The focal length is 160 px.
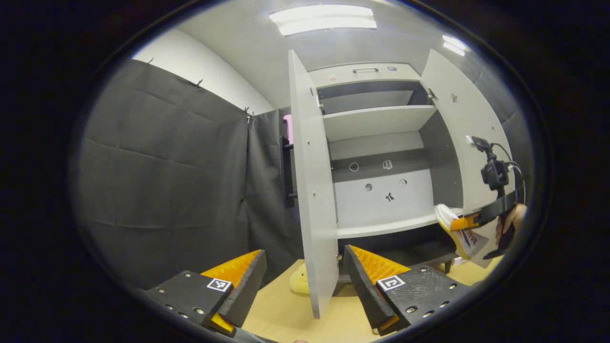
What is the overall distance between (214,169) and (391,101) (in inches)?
39.21

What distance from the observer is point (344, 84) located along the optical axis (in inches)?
14.02

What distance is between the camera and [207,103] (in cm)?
98.8

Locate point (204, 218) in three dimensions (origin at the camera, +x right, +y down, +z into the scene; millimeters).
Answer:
(-601, 308, 742)

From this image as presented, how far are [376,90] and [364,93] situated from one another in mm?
41

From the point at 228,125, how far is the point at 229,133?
0.283ft

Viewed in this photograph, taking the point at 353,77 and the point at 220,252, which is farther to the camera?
the point at 220,252

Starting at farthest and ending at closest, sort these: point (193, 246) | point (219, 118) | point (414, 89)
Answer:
point (219, 118)
point (193, 246)
point (414, 89)

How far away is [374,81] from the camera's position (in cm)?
32.6

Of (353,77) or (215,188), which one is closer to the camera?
(353,77)

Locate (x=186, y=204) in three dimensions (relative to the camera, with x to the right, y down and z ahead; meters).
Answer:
(-0.718, 0.212, 0.706)

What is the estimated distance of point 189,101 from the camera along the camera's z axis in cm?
81.8

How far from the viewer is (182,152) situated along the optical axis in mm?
754

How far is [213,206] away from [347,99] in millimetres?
896

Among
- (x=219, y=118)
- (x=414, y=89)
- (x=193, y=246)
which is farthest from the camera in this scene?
(x=219, y=118)

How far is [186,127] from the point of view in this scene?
792 millimetres

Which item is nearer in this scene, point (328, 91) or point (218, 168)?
point (328, 91)

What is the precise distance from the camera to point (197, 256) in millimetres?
636

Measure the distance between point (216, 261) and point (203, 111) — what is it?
1252mm

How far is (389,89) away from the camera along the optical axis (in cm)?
35.1

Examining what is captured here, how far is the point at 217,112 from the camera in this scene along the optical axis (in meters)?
1.065

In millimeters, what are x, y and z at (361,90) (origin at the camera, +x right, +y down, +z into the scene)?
(176, -290, 377)

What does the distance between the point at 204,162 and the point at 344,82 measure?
3.235ft
